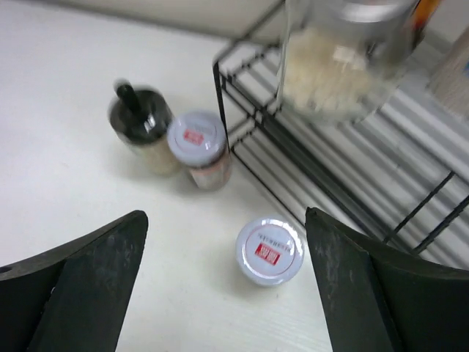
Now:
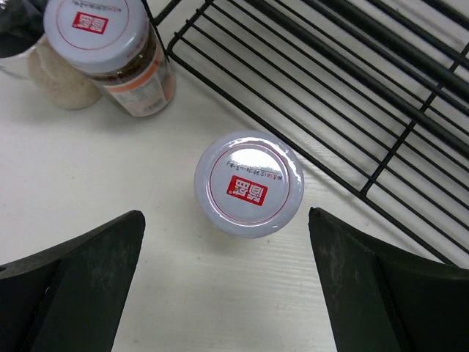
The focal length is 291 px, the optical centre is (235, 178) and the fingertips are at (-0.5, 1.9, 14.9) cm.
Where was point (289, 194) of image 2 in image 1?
[293, 261]
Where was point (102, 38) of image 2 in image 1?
[198, 147]
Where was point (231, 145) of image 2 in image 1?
[262, 224]
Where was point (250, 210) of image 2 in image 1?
[267, 267]
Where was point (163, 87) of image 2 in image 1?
[224, 173]
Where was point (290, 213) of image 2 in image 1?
[292, 273]
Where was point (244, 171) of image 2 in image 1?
[267, 241]
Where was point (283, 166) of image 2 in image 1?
[292, 243]
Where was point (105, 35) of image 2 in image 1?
[200, 145]
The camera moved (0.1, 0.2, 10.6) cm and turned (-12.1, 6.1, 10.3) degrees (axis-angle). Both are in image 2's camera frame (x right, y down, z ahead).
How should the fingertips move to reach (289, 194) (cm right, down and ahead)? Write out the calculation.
Match in image 1: (293, 261)
Lens distortion: small
Without the rotation = (293, 261) rotated by (12.1, -6.1, -10.3) degrees = (268, 189)
Parallax in x = 268 - 289 = -21 px
Pixels from centre = 268 - 235 = 33 px
Depth = (focal length × move right - pixels from centre × move ahead) / parallax = (291 × 0.1 - 33 × 10.6) / (-21) = (29.1 - 349.8) / (-21) = -320.7 / (-21) = 15.3 cm
Right of the camera = (x - centre x) × depth / focal length = (289 - 235) × 15.3 / 291 = 2.8 cm
Down from the camera = (y - centre y) × depth / focal length = (194 - 178) × 15.3 / 291 = 0.8 cm
From the fingertips = (right, down, depth) - fingertips = (2.8, 0.8, 15.3) - (-0.5, 1.9, 14.9) = (3.3, -1.1, 0.4) cm
Between the fingers? maybe
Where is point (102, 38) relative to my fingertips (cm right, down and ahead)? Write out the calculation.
Match in image 1: (198, 147)
Lens distortion: small
Without the rotation = (198, 147) rotated by (12.1, -6.1, -10.3) degrees = (153, 92)
Parallax in y = 92 - 38 = 54 px
Pixels from centre = 92 - 178 = -86 px
Depth = (focal length × move down - pixels from centre × move ahead) / parallax = (291 × 0.2 - (-86) × 10.6) / 54 = (58.2 - (-911.6)) / 54 = 969.8 / 54 = 18.0 cm
Right of the camera ≈ -8.4 cm
Down from the camera ≈ -8.8 cm
From the fingertips = (right, down, depth) - fingertips = (-8.4, -8.8, 18.0) - (-0.5, 1.9, 14.9) = (-7.9, -10.7, 3.1) cm
Between the fingers? no
